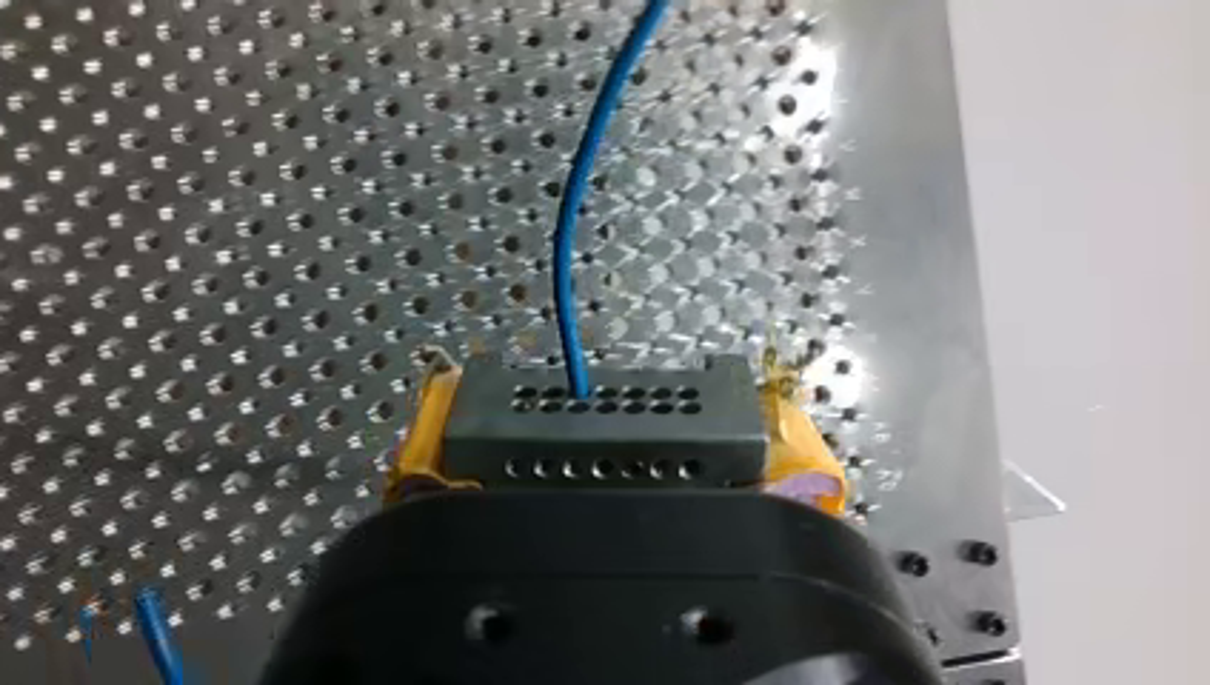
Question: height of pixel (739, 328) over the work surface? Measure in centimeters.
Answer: ~0.0 cm

